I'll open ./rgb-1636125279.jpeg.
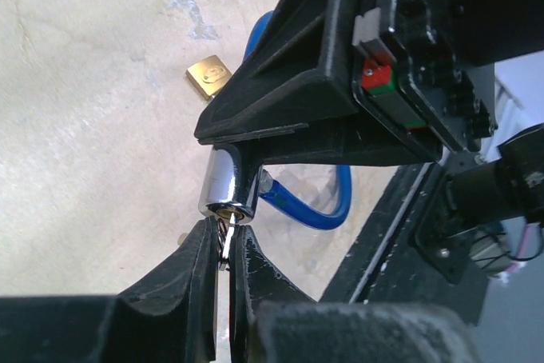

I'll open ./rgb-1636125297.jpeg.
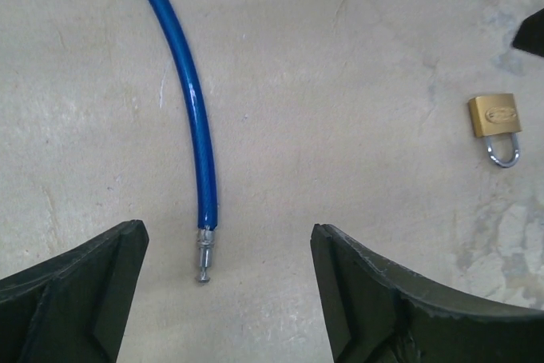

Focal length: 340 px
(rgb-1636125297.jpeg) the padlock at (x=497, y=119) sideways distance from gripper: right: 20.2 cm
